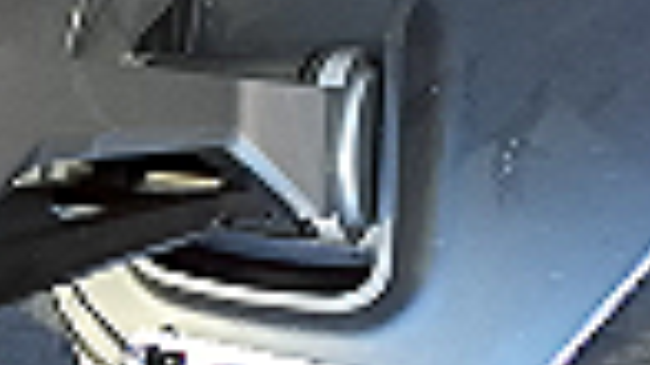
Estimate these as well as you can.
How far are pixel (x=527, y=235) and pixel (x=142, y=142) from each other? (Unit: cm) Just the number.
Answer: 27.6
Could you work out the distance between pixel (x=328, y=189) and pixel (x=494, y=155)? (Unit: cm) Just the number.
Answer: 12.5
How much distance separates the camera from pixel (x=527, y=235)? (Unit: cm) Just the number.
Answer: 39.0
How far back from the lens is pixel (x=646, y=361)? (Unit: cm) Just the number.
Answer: 64.8
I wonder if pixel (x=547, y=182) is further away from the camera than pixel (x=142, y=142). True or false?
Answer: true
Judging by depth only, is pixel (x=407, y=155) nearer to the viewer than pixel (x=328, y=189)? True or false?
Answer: false
